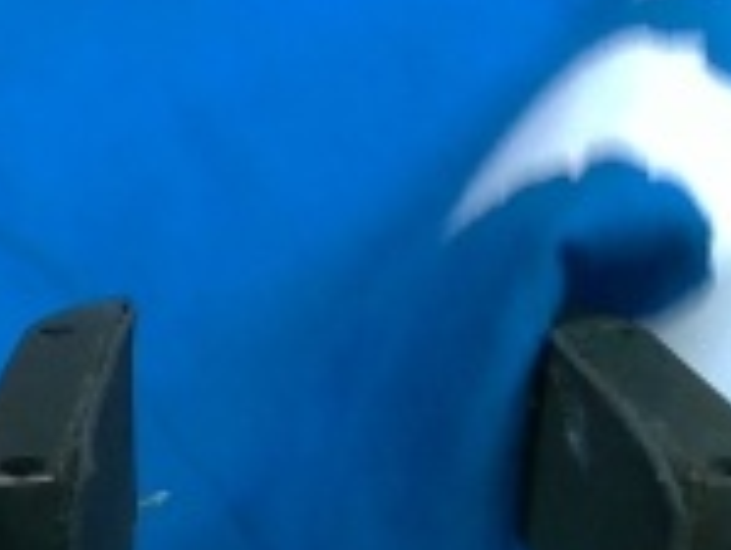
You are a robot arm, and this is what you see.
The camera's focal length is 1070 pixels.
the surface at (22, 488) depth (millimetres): 69
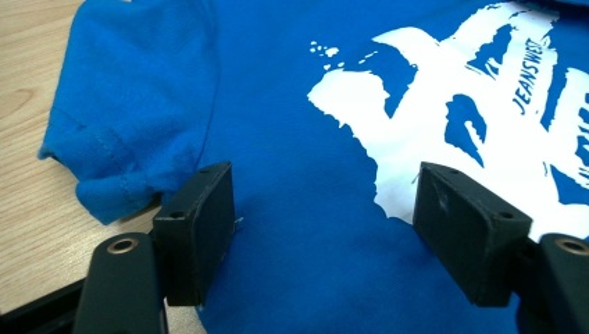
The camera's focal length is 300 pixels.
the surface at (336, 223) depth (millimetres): 103
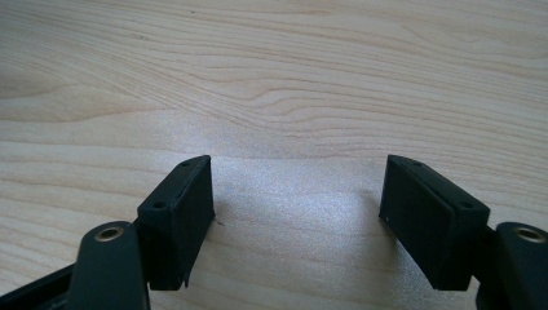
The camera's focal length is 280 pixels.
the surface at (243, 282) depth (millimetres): 93
